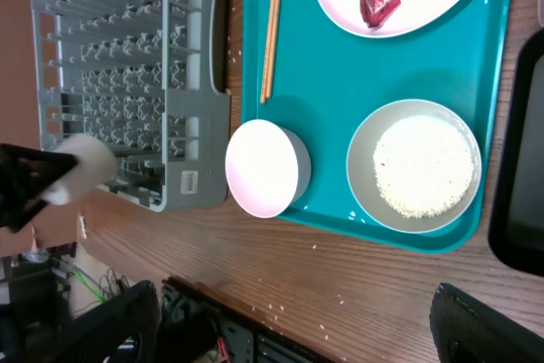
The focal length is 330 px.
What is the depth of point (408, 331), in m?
0.35
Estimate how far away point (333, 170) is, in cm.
39.0
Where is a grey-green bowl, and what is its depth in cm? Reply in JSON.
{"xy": [404, 109], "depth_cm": 31.0}
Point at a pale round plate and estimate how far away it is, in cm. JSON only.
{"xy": [400, 24], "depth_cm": 31.8}
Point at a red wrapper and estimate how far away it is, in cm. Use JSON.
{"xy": [371, 14], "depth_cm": 33.1}
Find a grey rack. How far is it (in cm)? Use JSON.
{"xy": [133, 56], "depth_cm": 58.6}
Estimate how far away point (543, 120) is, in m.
0.26
